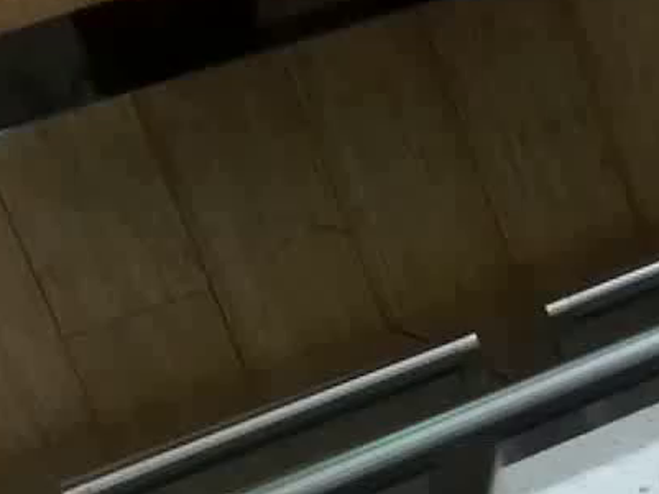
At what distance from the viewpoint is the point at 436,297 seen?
1156 mm

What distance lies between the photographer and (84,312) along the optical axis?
1172 mm

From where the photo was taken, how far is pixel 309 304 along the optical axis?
1161 millimetres

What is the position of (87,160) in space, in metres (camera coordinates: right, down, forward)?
(-0.208, -0.075, 1.167)

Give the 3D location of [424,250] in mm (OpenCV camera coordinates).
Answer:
(91, 3, 1155)

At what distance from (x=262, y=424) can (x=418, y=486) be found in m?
0.176

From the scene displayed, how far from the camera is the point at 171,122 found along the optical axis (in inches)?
45.68

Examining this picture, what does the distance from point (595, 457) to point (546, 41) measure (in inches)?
36.22

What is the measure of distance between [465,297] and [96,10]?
406 millimetres

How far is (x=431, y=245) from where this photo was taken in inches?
45.49

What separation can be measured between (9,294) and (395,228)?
349mm

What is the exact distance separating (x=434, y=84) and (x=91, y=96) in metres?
0.299

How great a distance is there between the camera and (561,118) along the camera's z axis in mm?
1151

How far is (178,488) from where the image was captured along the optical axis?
513mm

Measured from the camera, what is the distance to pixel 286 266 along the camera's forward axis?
1161mm

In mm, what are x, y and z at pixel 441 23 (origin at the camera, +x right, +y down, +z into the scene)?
(106, -208, 1150)

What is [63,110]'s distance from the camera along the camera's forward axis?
113.4 centimetres
